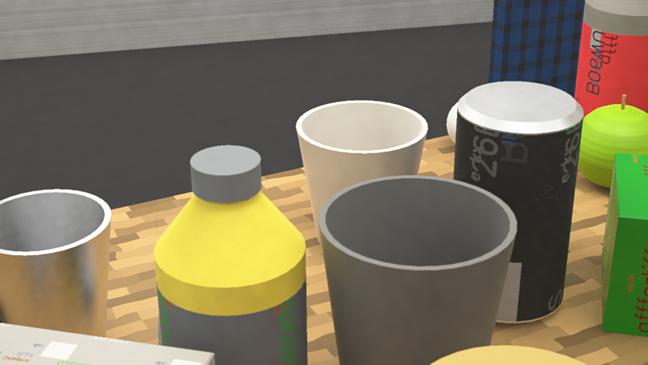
**Along the viewing direction, how far away is the bottle located at (233, 268)? Reply in plain English.**
Roughly 43.7cm.

**Please give distance of the can located at (531, 177) from the cup located at (56, 274). Reply in plain English.**
Looks like 24.3cm.

**For this image, determine the depth of the cup located at (56, 274). Reply in plain English.**
Around 51.0cm.

**Depth reading at the can located at (531, 177)? Reply in plain English.**
The depth is 53.7cm.

**In terms of distance from the camera, by what margin does pixel (380, 96) exceed pixel (311, 271)? Reply in plain English.**
by 216.7cm

